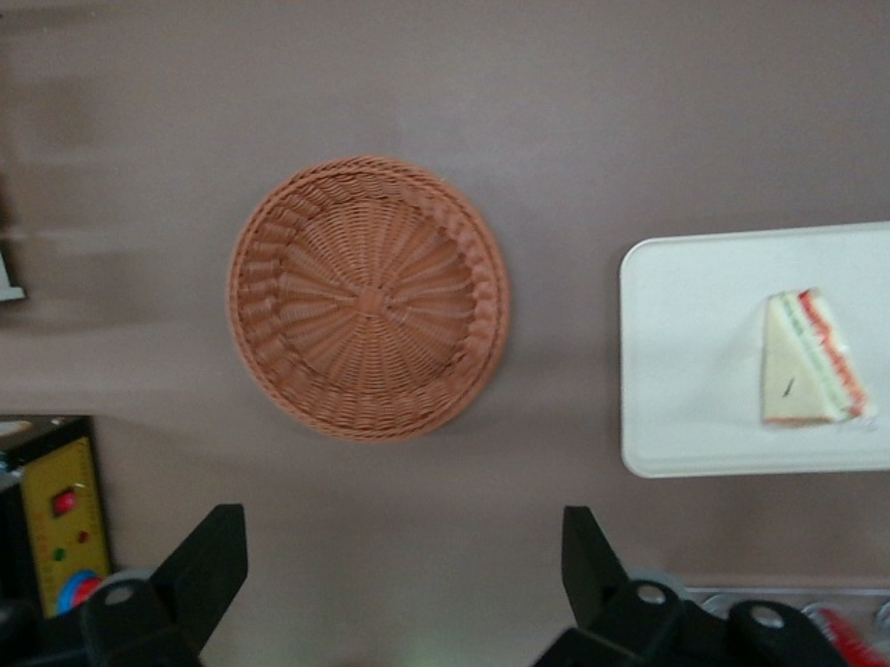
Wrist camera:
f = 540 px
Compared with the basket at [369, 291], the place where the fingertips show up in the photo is lower.
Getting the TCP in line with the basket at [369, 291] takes 7.2 centimetres left and 3.5 centimetres up.
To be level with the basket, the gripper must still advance 43.8 centimetres.
